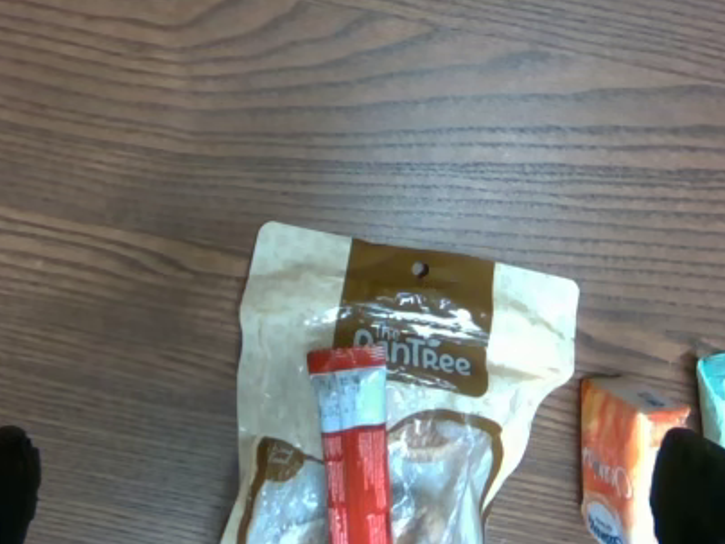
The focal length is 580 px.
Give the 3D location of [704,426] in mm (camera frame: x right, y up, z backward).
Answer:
(164, -74, -287)

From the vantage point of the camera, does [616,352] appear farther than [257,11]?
Yes

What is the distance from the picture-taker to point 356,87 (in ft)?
0.893

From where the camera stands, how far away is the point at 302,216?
27.6 cm

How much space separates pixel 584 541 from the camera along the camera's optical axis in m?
0.299

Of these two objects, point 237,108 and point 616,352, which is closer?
point 237,108

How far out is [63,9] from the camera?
0.260 metres

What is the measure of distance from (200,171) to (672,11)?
9.34 inches

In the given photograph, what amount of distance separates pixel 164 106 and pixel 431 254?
0.472ft

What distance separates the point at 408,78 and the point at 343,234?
8.0cm

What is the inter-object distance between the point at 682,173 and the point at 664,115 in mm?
29

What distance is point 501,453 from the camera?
0.907 feet

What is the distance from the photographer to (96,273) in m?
0.272

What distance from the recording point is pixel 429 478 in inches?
10.58

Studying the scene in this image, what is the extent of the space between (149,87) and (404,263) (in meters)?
0.145

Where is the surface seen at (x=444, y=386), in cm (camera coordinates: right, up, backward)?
(3.5, -5.0, -25.8)

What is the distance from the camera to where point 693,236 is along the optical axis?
288 mm

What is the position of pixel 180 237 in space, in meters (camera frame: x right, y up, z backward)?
(-0.087, 0.016, -0.273)

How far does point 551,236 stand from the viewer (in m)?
0.284

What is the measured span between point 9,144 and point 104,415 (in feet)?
0.449
